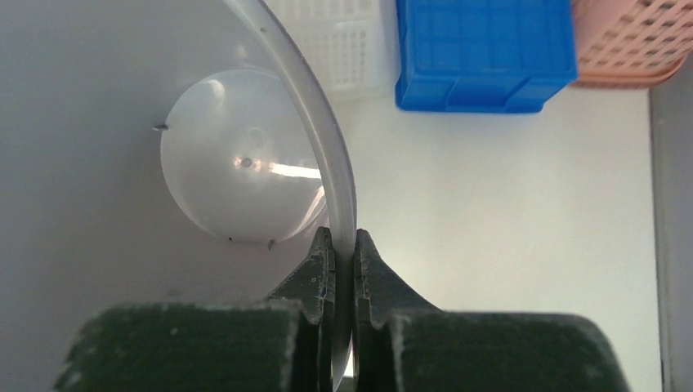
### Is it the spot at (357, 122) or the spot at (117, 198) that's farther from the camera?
the spot at (357, 122)

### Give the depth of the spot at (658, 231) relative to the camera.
448 mm

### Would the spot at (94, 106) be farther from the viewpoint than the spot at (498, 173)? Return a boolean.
false

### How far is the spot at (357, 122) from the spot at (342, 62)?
78 mm

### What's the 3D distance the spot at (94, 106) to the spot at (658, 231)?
610 mm

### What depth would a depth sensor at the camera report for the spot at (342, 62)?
421 mm

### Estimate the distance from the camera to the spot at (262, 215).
243 mm

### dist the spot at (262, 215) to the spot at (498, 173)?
333 mm

